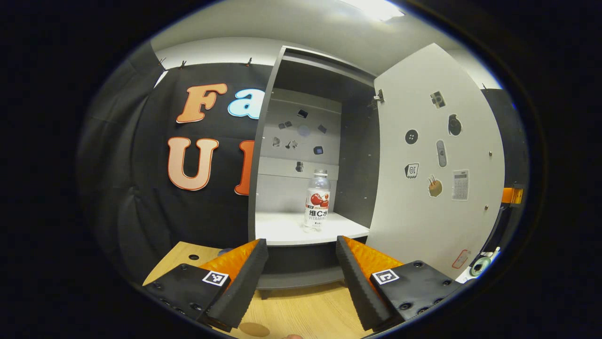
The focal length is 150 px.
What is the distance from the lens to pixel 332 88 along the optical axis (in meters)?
0.538

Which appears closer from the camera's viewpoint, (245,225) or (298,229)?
(298,229)

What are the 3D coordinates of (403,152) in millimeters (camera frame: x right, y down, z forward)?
(269, -53, 319)

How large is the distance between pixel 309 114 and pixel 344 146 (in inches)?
8.85

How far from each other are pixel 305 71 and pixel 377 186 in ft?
1.641

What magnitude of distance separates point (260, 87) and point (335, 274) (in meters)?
1.105

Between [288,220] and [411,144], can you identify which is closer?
[411,144]

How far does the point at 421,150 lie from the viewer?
0.863ft

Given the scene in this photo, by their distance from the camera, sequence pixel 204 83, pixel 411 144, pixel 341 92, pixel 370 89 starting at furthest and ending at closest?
pixel 204 83 > pixel 341 92 > pixel 370 89 > pixel 411 144

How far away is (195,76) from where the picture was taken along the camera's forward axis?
63.1cm

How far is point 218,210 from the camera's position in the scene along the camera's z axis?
64.3cm

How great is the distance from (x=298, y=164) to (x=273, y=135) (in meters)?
0.168

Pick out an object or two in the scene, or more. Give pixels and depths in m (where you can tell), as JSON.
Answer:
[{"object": "white shelf", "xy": [282, 231], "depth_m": 0.361}, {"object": "grey cabinet", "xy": [263, 155]}, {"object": "wooden table", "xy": [305, 311]}, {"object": "round brown coaster", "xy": [254, 328]}, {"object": "clear bottle", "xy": [317, 200]}]

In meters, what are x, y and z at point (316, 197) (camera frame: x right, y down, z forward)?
(0.044, 0.081, 0.390)

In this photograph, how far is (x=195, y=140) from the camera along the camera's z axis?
2.047 feet

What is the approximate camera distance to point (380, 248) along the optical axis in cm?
32.4

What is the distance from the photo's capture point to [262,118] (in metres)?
0.293

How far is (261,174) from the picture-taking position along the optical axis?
565 mm
